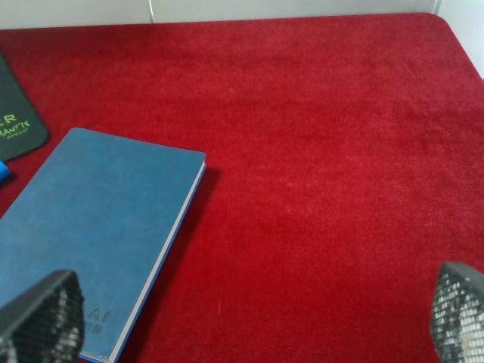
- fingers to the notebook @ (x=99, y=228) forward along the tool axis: 26.9cm.
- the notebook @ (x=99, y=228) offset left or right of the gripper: 12.3cm to the left.
